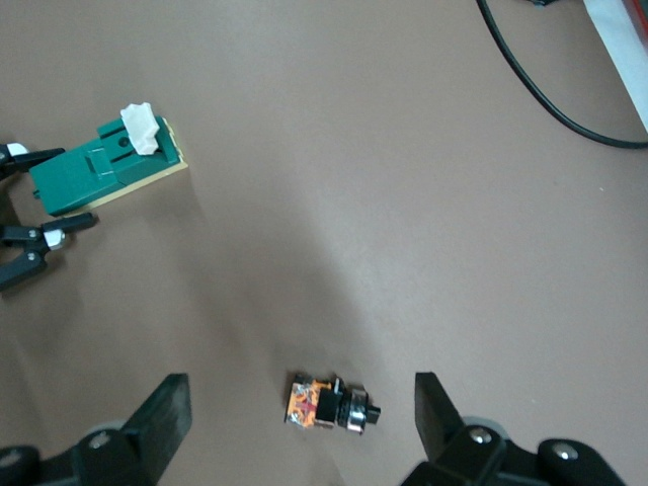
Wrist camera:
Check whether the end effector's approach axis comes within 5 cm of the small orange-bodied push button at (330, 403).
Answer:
No
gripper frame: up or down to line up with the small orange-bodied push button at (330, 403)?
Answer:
The gripper should go down.
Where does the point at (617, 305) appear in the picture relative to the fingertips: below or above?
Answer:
In the picture, the point at (617, 305) is above the fingertips.
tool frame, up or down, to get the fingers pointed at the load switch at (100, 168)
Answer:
Go up.
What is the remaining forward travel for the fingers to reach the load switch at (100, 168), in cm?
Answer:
It's 17.9 cm.
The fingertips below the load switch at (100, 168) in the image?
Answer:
Yes.
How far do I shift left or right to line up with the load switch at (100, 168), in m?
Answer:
Around 0.178 m left.
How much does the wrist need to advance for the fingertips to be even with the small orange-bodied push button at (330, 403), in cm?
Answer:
Looks like 14.7 cm.
